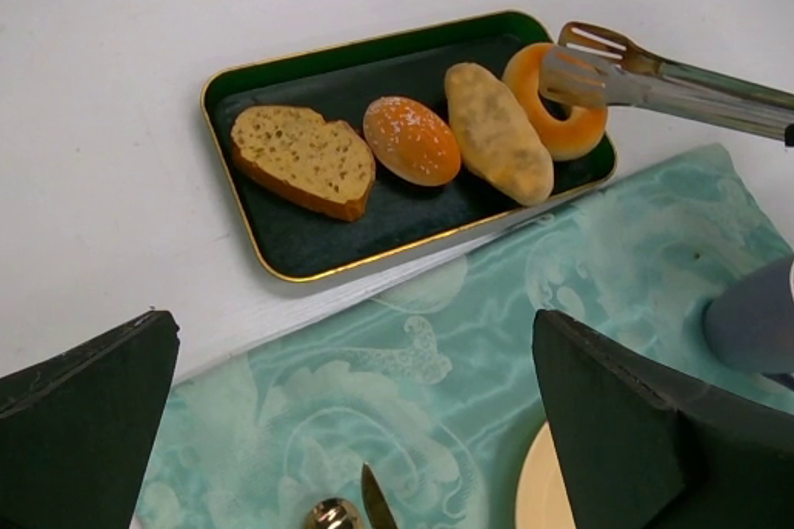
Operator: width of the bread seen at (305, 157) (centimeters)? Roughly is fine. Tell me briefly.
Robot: The width of the bread seen at (305, 157) is 7 cm.
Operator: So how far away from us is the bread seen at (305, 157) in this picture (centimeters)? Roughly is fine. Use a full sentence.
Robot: The camera sees the bread seen at (305, 157) at a depth of 44 cm.
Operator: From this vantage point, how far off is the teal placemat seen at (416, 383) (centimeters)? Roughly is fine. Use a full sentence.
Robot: The teal placemat seen at (416, 383) lies at roughly 42 cm from the camera.
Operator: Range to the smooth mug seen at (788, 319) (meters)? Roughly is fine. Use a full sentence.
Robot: From the lens, the smooth mug seen at (788, 319) is about 0.39 m away.
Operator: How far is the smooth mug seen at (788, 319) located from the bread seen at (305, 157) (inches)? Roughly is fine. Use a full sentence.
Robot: Measured in 3D, the distance from the smooth mug seen at (788, 319) to the bread seen at (305, 157) is 14 in.
